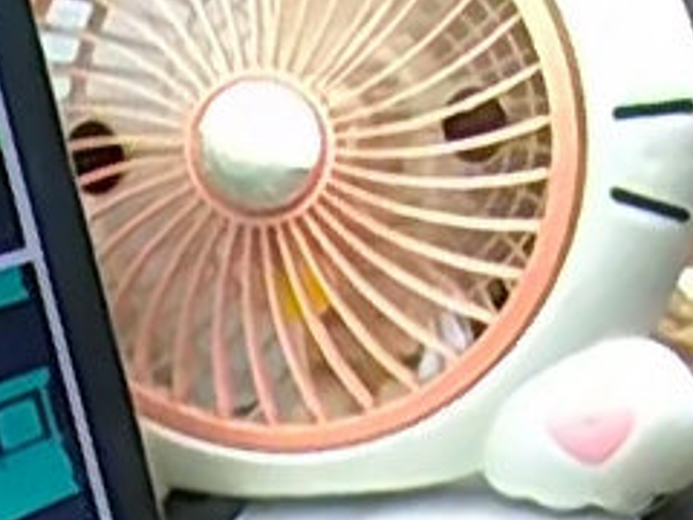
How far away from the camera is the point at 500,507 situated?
0.56m

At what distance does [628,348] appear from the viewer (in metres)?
0.54

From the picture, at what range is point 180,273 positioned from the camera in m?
0.57

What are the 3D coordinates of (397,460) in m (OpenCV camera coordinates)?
(0.017, 0.065, 0.571)

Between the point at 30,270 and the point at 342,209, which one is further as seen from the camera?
the point at 342,209

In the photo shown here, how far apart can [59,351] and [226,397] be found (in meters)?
0.11

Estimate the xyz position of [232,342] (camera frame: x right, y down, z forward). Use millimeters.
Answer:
(-37, 26, 566)

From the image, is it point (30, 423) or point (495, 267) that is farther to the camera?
point (495, 267)

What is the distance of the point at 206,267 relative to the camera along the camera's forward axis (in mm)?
563

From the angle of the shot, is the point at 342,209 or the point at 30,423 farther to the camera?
the point at 342,209

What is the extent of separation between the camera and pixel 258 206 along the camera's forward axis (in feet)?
1.77

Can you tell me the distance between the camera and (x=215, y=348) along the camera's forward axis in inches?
22.43

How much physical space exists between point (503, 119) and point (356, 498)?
0.446ft

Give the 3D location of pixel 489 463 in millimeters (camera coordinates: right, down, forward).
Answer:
(46, 66, 563)

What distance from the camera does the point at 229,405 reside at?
56.9 centimetres

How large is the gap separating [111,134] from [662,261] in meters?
0.18

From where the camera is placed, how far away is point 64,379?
0.47m

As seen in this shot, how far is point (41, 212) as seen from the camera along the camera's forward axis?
46.9cm

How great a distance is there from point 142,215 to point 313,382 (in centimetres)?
7.9

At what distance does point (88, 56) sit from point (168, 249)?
0.10 meters

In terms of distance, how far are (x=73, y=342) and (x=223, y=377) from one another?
104mm
